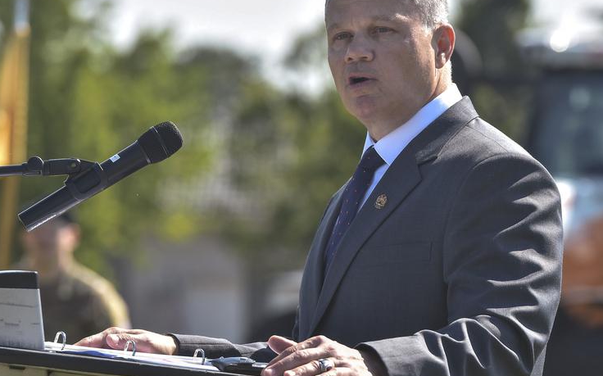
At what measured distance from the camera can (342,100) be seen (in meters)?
5.85

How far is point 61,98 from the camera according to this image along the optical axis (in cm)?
3294

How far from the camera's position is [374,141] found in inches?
234

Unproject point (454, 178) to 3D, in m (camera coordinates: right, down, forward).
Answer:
(0.32, -0.02, 5.34)

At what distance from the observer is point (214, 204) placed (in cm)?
5493

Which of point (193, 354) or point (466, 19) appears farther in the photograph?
point (466, 19)

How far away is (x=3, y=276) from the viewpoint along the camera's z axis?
15.8 feet

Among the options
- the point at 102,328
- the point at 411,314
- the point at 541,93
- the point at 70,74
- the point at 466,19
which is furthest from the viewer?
the point at 466,19

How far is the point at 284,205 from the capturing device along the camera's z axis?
43006 mm

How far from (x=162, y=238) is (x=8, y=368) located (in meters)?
41.3

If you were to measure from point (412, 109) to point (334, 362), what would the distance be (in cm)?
148

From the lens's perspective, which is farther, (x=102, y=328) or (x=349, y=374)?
(x=102, y=328)

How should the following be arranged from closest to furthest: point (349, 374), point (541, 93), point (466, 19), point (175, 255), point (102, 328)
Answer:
1. point (349, 374)
2. point (102, 328)
3. point (541, 93)
4. point (466, 19)
5. point (175, 255)

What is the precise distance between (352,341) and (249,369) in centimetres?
69

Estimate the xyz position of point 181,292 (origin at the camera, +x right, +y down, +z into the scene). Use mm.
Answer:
(-2666, 2329, 57038)

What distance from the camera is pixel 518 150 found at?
5394 mm

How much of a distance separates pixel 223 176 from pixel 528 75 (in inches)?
1175

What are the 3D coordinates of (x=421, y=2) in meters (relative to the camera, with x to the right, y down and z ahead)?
(0.27, -0.42, 5.72)

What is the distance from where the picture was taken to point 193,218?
45.0 metres

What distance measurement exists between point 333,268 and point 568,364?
960 centimetres

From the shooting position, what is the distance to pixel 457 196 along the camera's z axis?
5247 millimetres

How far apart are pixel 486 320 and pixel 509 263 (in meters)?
0.20

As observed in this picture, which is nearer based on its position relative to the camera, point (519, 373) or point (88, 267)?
point (519, 373)
